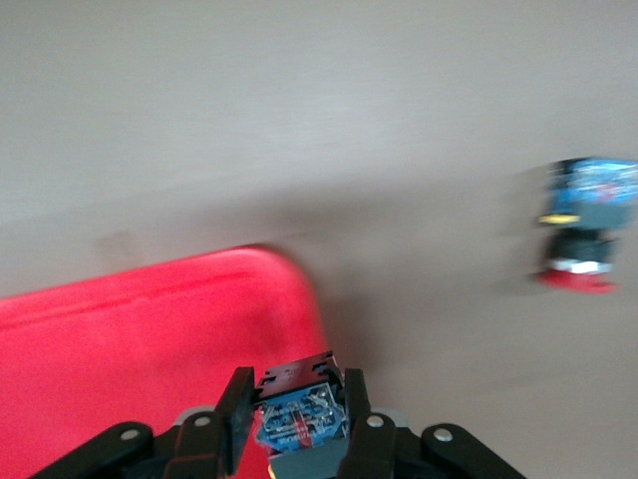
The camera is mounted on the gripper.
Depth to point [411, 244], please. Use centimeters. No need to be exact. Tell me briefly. From the viewpoint of this photo, point [411, 244] is 25 centimeters away.
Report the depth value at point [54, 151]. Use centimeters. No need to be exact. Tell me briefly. Looking through the camera, point [54, 151] is about 23 centimeters away.
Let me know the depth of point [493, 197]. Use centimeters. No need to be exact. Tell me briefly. The distance between the lens and point [493, 197] is 24 centimeters.
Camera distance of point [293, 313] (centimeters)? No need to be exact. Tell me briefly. From the lens, point [293, 313] is about 24 centimeters away.
